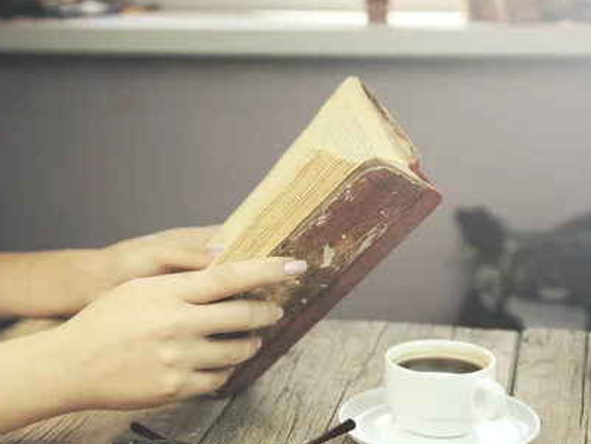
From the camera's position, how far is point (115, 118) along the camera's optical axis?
7.63ft

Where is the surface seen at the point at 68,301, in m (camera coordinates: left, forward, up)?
(0.23, 1.18, -0.08)

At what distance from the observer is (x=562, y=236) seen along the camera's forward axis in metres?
2.13

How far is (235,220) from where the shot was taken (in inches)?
43.5

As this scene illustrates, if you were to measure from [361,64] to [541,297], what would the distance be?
1.75 ft

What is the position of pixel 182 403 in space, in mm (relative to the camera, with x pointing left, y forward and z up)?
(97, 1015, -156)

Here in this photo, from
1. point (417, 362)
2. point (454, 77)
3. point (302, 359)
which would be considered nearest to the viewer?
point (417, 362)

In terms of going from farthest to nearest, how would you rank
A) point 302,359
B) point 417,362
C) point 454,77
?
point 454,77 > point 302,359 > point 417,362

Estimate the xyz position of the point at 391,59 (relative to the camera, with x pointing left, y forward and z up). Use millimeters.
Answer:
(-175, 2176, 297)

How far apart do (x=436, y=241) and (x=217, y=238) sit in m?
1.18

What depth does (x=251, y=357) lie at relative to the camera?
0.96 m

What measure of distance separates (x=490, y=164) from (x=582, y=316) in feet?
1.06

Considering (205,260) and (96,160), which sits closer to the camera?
(205,260)

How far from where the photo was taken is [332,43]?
6.91 ft

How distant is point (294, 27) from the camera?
213 cm

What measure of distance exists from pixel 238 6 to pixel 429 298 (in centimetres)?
71

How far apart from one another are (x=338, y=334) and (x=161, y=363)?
0.38 metres

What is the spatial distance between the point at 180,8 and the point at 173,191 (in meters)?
0.40

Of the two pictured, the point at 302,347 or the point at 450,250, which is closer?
the point at 302,347

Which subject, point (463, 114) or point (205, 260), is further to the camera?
point (463, 114)

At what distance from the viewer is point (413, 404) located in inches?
35.4

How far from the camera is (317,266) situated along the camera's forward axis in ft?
2.95

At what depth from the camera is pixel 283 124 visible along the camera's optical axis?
88.8 inches
